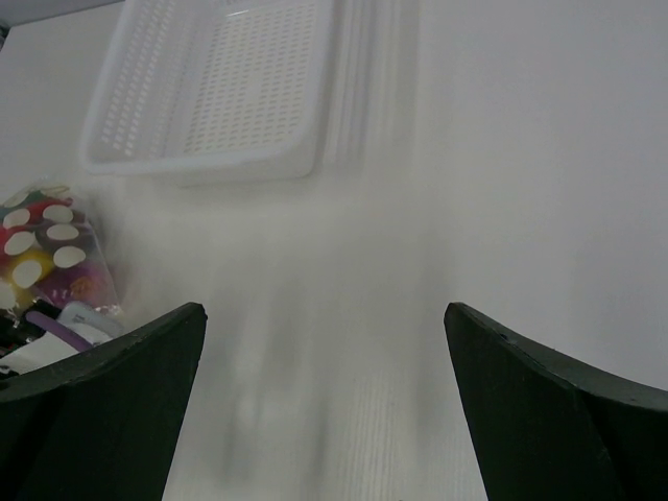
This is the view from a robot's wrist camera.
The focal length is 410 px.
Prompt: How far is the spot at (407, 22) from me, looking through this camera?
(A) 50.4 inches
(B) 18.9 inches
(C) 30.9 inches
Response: B

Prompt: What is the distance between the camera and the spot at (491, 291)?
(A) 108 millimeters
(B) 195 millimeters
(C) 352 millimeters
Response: C

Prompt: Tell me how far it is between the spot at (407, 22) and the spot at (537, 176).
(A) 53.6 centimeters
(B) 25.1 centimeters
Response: B

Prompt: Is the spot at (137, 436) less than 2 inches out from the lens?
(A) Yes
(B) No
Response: B

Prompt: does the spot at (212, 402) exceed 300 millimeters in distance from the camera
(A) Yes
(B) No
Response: A

